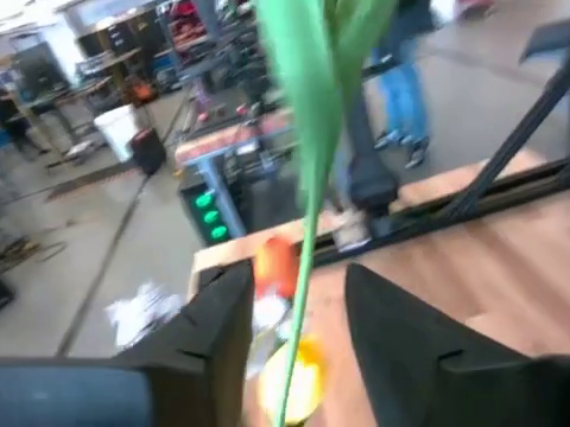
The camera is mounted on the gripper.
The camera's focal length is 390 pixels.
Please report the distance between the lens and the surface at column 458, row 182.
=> 2.7 feet.
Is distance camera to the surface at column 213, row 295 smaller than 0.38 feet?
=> Yes.
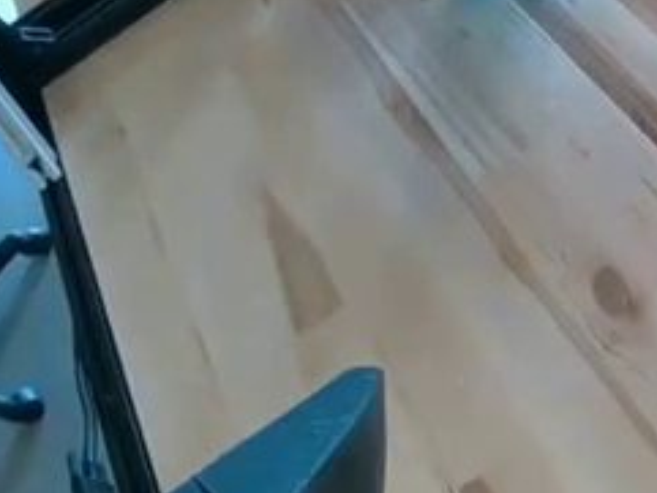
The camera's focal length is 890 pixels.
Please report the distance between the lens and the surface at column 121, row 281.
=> 1.9 feet.
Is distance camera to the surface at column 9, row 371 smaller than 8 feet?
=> Yes.
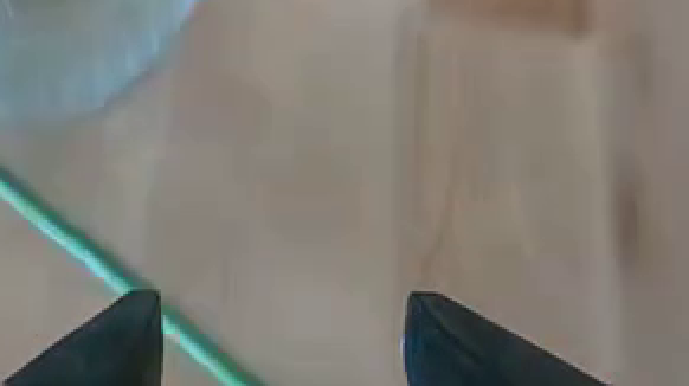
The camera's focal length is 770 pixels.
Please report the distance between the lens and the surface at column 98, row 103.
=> 0.5 feet.
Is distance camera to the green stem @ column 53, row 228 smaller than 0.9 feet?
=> Yes.
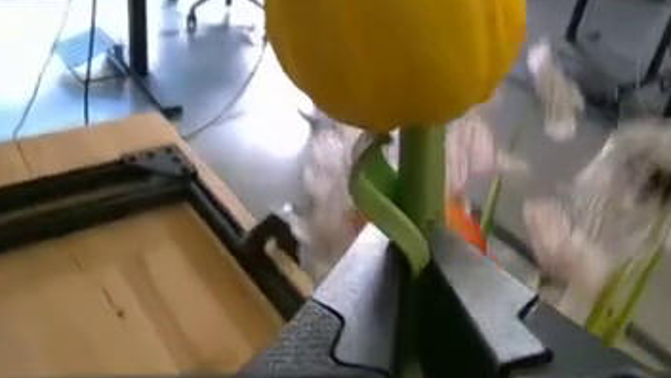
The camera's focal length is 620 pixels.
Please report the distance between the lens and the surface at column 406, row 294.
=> 0.3 feet.
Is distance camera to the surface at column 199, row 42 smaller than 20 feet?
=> Yes.
